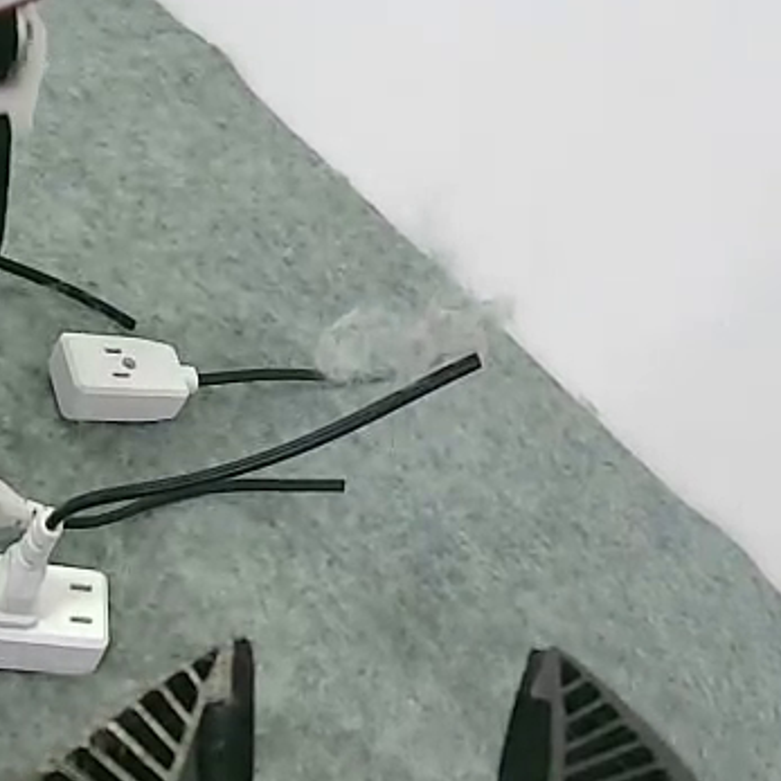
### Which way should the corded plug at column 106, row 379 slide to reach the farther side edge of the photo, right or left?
right

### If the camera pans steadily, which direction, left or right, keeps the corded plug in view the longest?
left

